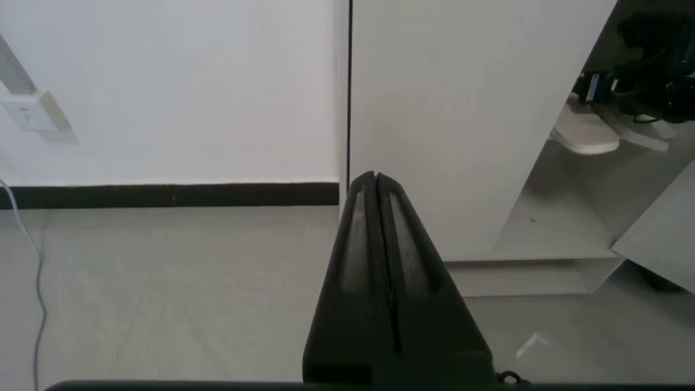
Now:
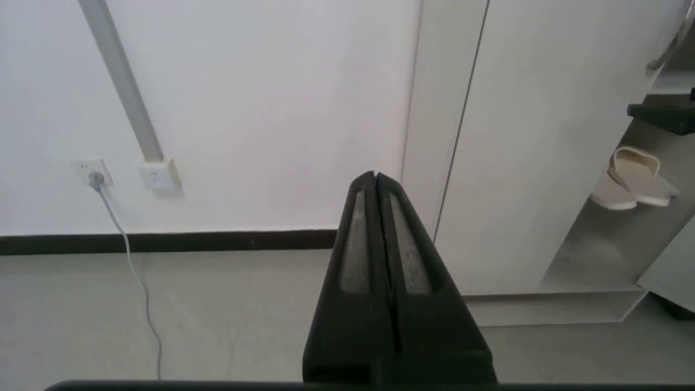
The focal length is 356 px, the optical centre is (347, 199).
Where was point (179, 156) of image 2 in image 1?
[55, 89]
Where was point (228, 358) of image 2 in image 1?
[124, 332]
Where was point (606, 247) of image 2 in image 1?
[580, 206]
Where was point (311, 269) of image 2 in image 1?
[240, 230]
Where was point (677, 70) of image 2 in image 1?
out of view
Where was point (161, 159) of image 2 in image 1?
[32, 91]
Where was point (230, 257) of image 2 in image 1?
[145, 216]
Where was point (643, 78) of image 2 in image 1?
out of view
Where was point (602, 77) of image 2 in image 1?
out of view
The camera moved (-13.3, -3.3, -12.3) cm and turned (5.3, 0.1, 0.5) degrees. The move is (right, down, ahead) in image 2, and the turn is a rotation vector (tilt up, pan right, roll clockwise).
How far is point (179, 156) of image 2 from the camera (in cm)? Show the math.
Same point in image 1: (55, 89)
Lens distortion: small
Corrected for the turn = (55, 89) rotated by (-5.3, -0.1, -0.5) degrees = (60, 127)
Shift in x = 60 − 179 = -119 px
Pixels from centre = 60 − 347 = -287 px
Depth = (focal length × move right − pixels from centre × move ahead) ÷ shift = (356 × (-13.3) − (-287) × (-12.3)) ÷ (-119) = (-4734.8 − 3530.1) ÷ (-119) = -8264.9 ÷ (-119) = 69.5 cm
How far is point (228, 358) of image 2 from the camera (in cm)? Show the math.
Same point in image 1: (124, 332)
Lens distortion: small
Corrected for the turn = (124, 332) rotated by (-5.3, -0.1, -0.5) degrees = (115, 373)
Shift in x = 115 − 228 = -113 px
Pixels from centre = 115 − 347 = -232 px
Depth = (focal length × move right − pixels from centre × move ahead) ÷ shift = (356 × (-13.3) − (-232) × (-12.3)) ÷ (-113) = (-4734.8 − 2853.6) ÷ (-113) = -7588.4 ÷ (-113) = 67.2 cm
